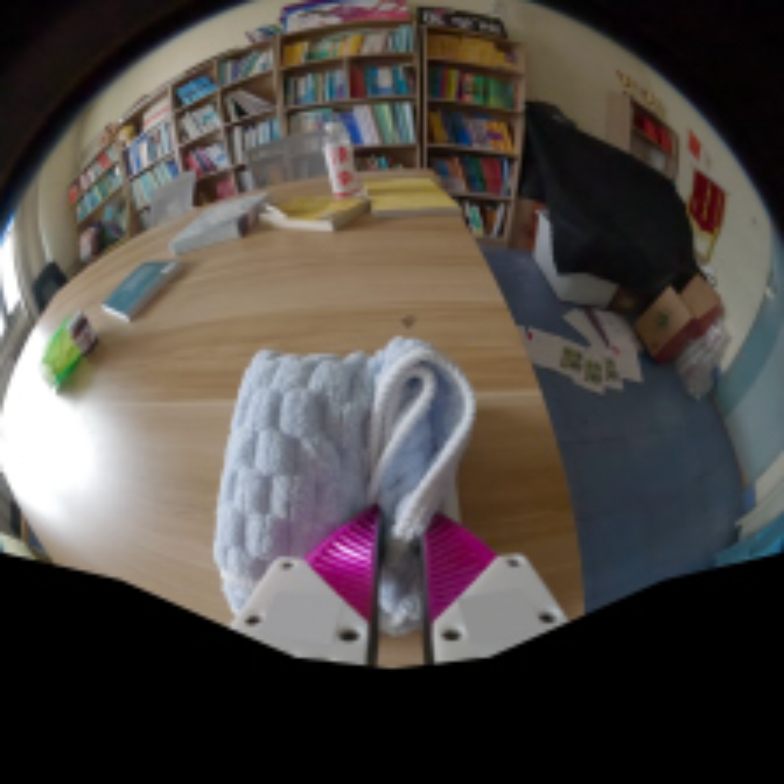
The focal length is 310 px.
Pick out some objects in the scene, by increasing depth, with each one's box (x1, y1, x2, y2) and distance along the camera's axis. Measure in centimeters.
1. white plastic bottle: [322, 122, 364, 200], 49.8 cm
2. yellow book: [259, 196, 368, 231], 55.0 cm
3. yellow book: [368, 178, 462, 217], 59.1 cm
4. cardboard box: [532, 210, 616, 308], 139.8 cm
5. wooden bookshelf: [280, 21, 420, 168], 150.8 cm

